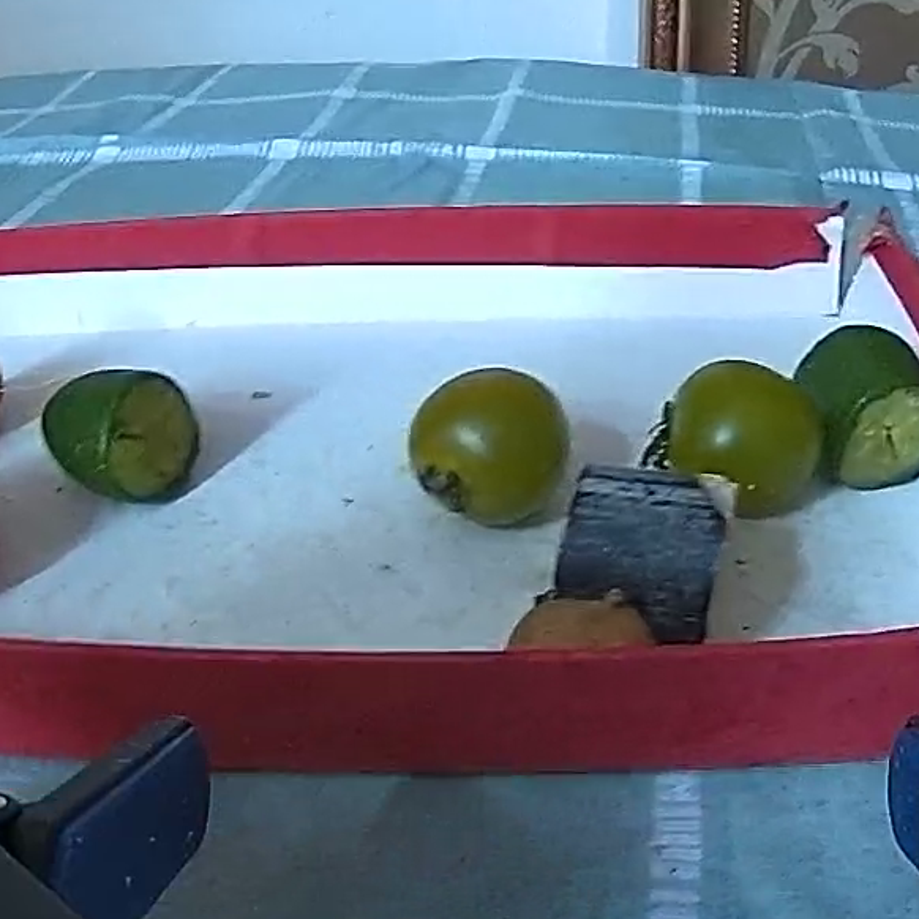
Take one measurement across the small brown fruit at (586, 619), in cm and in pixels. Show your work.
Real size ≈ 2.1 cm
Endpoints: (519, 621), (642, 619)
Apparent size = sqrt((642 - 519)^2 + (621 - 619)^2) = 123 px
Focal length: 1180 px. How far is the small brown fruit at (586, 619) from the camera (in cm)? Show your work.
Depth = focal length * real size / apparent size = 1180 * 2.1 / 123 = 20.1 cm
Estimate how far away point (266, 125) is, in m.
0.547
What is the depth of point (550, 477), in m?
0.257
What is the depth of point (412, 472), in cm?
28.2
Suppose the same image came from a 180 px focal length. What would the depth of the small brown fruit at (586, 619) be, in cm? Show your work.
Depth = focal length * real size / apparent size = 180 * 2.1 / 123 = 3.1 cm
